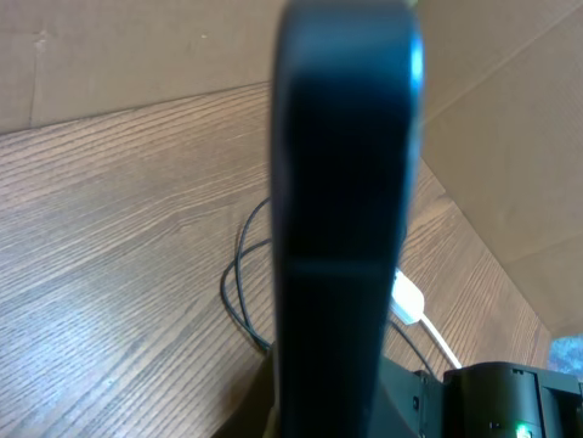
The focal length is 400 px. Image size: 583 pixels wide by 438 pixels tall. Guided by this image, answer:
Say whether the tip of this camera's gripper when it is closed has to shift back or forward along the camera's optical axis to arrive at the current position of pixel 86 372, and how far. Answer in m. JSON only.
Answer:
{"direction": "forward", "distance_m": 0.262}

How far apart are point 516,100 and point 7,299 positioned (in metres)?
0.871

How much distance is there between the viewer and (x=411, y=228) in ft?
2.521

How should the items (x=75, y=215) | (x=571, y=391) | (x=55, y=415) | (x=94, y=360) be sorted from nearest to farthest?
(x=571, y=391) < (x=55, y=415) < (x=94, y=360) < (x=75, y=215)

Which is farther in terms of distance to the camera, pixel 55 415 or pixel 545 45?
pixel 545 45

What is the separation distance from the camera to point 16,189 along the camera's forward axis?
1.297 feet

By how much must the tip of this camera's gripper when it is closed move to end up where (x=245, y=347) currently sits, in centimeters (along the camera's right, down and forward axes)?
(-5.4, 11.4, 36.1)

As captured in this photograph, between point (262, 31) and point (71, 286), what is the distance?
1.365 ft

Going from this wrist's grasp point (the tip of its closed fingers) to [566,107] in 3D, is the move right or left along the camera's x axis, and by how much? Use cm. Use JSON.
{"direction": "right", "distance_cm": 51.8}

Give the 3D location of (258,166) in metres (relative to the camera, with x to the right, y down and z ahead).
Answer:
(-0.051, -0.080, 0.603)

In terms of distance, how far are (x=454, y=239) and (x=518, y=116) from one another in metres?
0.279

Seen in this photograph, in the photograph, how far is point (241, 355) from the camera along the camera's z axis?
0.448m

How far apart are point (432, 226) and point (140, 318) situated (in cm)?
61.2

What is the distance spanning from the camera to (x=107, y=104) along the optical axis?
0.483m

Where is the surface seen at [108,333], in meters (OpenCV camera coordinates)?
(-0.176, 0.110, 0.382)

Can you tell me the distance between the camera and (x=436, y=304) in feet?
2.297

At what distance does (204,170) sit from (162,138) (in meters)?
0.069

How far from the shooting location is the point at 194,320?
437 mm

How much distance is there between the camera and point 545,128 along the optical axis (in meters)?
0.757

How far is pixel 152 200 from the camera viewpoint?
0.475 meters

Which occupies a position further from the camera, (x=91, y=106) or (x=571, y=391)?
(x=91, y=106)

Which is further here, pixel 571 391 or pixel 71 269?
pixel 71 269

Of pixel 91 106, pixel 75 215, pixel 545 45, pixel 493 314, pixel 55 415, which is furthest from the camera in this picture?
pixel 493 314

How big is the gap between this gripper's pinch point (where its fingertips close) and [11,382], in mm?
341

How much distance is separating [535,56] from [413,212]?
0.369m

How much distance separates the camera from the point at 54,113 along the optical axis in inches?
17.27

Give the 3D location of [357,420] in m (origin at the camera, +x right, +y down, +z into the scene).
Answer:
(0.010, 0.032, 0.062)
